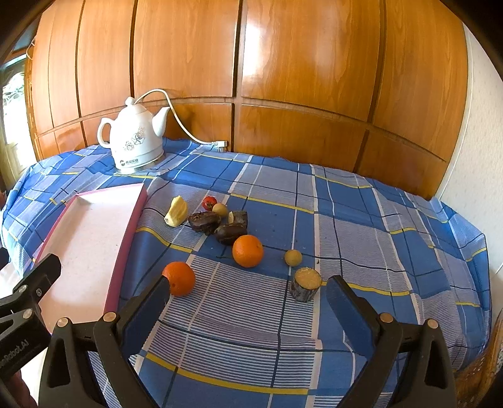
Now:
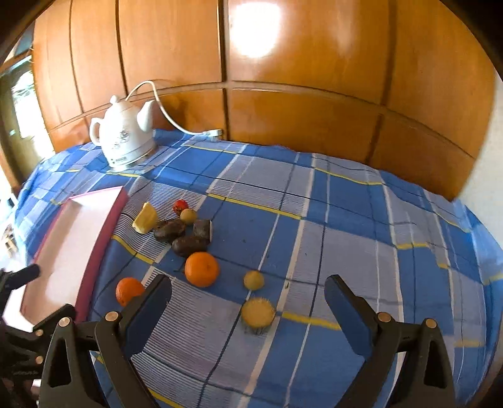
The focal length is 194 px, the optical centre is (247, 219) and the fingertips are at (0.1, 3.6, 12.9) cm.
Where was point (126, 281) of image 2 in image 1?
[175, 265]
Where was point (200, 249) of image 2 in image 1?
[243, 234]
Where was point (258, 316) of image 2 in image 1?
[309, 281]
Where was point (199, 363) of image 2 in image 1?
[263, 335]
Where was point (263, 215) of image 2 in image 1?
[283, 210]
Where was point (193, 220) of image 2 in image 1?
[226, 213]
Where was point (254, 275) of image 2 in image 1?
[294, 253]
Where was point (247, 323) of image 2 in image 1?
[302, 288]
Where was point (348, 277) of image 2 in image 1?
[360, 255]
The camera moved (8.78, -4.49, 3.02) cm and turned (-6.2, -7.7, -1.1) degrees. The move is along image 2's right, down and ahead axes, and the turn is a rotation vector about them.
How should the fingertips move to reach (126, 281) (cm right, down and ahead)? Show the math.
Match in image 1: (175, 265)
Lens distortion: too large to triangulate
Depth ≈ 18.5 cm
Right of the camera ≈ -14.1 cm
Down from the camera ≈ 7.3 cm
Offset = (right, down, depth) - fingertips = (-14.1, 7.3, 18.5) - (0.1, 3.6, 12.9) = (-14.2, 3.7, 5.6) cm
Would the fingertips close on that exact spot? no
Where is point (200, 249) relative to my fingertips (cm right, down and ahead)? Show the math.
Match in image 1: (243, 234)
Lens distortion: small
Corrected for the turn = (243, 234) rotated by (6.2, 7.7, 1.1) degrees = (269, 213)
Parallax in x = 269 - 200 = 69 px
Pixels from centre = 269 - 247 = 22 px
Depth = (focal length * move right - pixels from centre * move ahead) / parallax = (194 * 8.78 - 22 * 3.02) / 69 = (1703.32 - 66.44) / 69 = 1636.88 / 69 = 23.7 cm
Right of the camera ≈ -5.9 cm
Down from the camera ≈ 3.8 cm
Offset = (right, down, depth) - fingertips = (-5.9, 3.8, 23.7) - (0.1, 3.6, 12.9) = (-6.0, 0.2, 10.8) cm
Would the fingertips close on that exact spot? no
